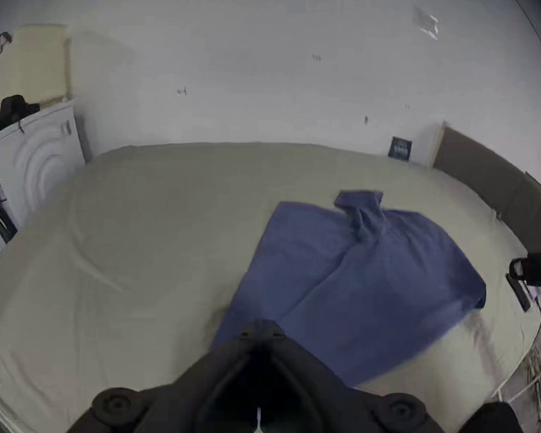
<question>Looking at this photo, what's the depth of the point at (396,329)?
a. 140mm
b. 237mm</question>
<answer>b.</answer>
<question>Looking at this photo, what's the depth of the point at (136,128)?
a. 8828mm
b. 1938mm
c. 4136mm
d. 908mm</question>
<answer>d.</answer>
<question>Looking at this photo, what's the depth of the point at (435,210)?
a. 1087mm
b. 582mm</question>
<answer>b.</answer>
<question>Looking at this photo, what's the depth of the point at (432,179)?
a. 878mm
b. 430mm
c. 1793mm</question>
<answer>a.</answer>
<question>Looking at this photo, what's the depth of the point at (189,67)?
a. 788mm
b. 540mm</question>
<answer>a.</answer>
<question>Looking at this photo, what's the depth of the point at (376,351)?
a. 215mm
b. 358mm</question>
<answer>a.</answer>
